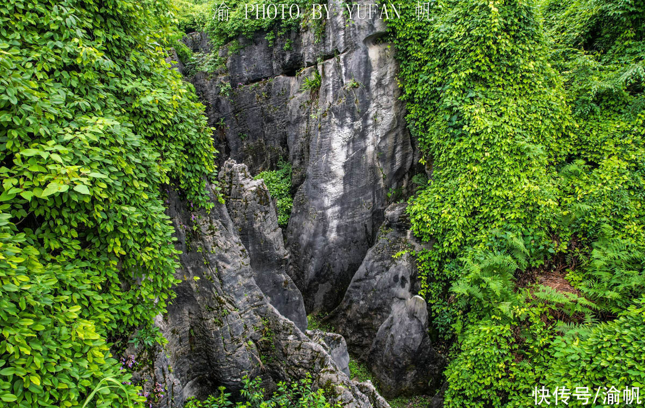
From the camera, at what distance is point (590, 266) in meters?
8.88

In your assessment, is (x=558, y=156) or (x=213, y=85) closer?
(x=558, y=156)

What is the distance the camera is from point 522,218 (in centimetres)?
966

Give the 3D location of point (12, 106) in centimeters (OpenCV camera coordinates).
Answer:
(-348, -110, 360)

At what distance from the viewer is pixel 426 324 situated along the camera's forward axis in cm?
1095

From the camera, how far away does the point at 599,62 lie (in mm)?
11953

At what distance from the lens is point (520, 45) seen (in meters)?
10.7

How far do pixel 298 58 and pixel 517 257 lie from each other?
13262 millimetres

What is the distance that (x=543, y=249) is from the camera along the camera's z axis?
970 cm

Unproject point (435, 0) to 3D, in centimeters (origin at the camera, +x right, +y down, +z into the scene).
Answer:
(437, -786, 1238)

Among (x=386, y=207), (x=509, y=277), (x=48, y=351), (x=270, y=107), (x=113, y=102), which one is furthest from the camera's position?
(x=270, y=107)

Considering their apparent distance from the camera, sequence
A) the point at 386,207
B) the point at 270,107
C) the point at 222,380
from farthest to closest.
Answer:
the point at 270,107 → the point at 386,207 → the point at 222,380

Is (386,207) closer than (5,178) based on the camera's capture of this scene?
No

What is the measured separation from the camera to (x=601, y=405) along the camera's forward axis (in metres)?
6.54

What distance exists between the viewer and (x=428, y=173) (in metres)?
12.7

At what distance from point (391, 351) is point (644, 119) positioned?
11.2 meters

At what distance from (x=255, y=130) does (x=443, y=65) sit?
10.3m

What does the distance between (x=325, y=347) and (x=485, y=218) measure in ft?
21.1

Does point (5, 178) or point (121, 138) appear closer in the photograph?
point (5, 178)

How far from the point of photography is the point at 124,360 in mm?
4914

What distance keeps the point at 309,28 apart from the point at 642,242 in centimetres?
1426

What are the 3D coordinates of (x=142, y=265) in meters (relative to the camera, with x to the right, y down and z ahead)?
(-2.86, 0.98, 5.09)

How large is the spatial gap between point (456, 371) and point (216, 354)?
6.74m
